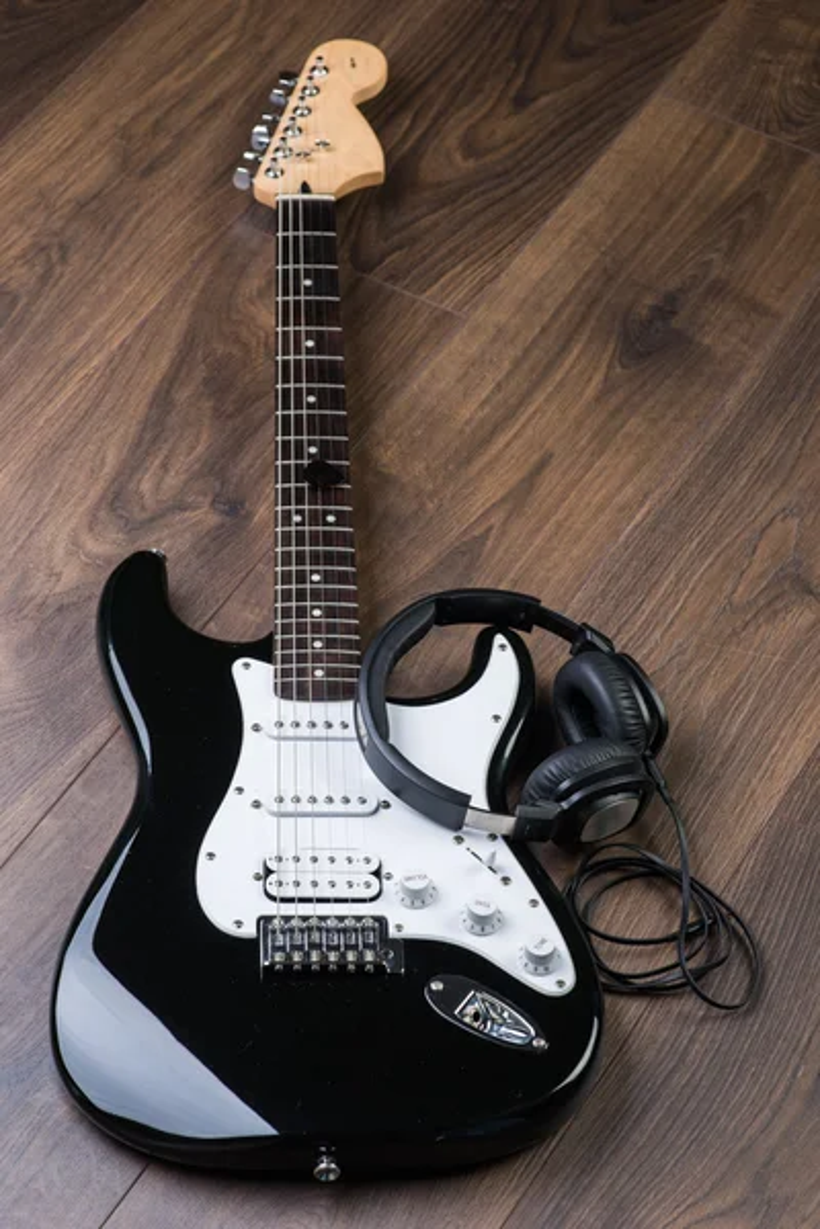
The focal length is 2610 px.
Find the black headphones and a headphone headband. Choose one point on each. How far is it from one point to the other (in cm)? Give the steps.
Black headphones: at (570, 787), depth ≈ 163.2 cm
Headphone headband: at (400, 646), depth ≈ 171.0 cm
Gap in the image plane ≈ 13.8 cm
Depth gap = 171.0 − 163.2 = 7.8 cm
Total distance = √(gap in the image plane² + depth gap²) = √(13.8² + 7.8²) = 15.9 cm
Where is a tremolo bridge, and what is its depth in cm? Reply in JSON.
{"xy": [329, 945], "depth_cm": 159.2}
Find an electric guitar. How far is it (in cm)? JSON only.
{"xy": [292, 836], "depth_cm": 164.6}
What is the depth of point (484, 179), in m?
2.133
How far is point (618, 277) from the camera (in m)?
2.072
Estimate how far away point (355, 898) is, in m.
1.617
